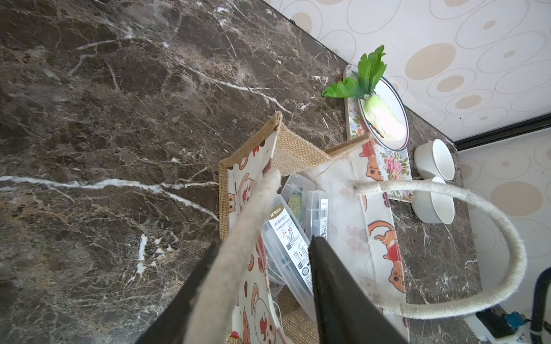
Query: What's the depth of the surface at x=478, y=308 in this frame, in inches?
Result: Approximately 6.6 in.
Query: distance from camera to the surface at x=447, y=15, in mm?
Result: About 414 mm.
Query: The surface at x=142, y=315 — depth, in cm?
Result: The camera is 20.4 cm from the surface at x=142, y=315.
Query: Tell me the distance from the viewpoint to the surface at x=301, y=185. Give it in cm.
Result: That's 26.8 cm.
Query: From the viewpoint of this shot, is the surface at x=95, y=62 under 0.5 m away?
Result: yep
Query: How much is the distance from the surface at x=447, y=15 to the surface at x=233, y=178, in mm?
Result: Just about 558 mm.
